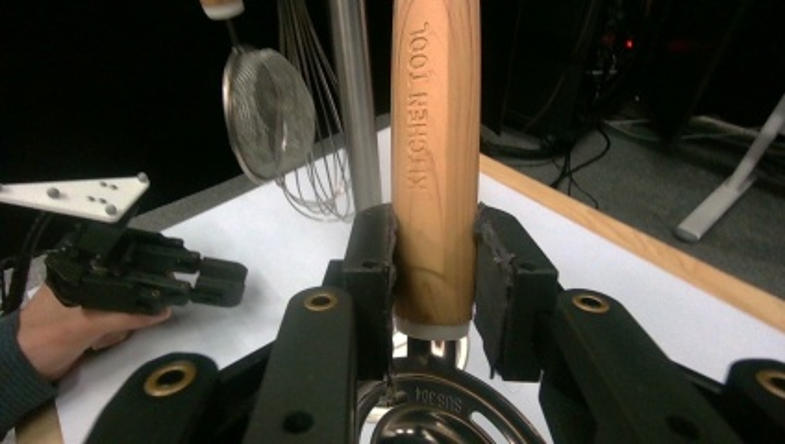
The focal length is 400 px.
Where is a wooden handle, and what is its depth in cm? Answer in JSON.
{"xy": [434, 24], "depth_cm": 9.2}
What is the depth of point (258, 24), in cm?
128.5
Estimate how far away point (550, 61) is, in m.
1.40
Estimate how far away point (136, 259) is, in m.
0.34
